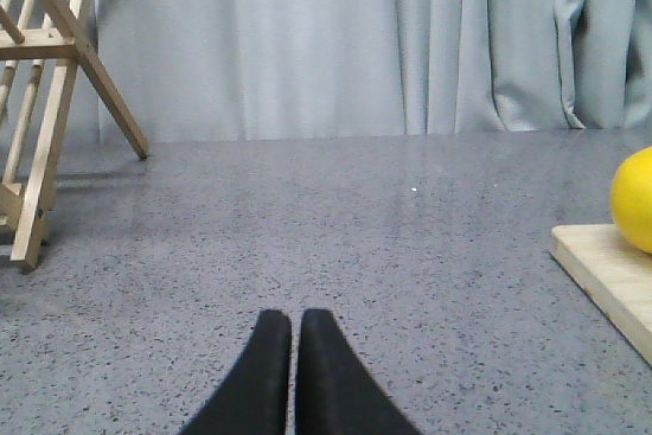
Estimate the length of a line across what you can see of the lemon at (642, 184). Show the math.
Actual size ≈ 5.6 cm
Edges: (642, 149), (642, 249)
Size in the image = 249 − 149 = 100 px
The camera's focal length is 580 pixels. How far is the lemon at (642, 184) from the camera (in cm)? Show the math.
Depth = focal length × actual size ÷ size in the image = 580 × 5.6 ÷ 100 = 32.5 cm
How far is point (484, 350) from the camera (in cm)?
28.9
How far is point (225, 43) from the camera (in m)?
0.68
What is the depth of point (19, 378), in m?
0.28
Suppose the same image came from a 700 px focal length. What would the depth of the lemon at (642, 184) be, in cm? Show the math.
Depth = focal length × actual size ÷ size in the image = 700 × 5.6 ÷ 100 = 39.2 cm
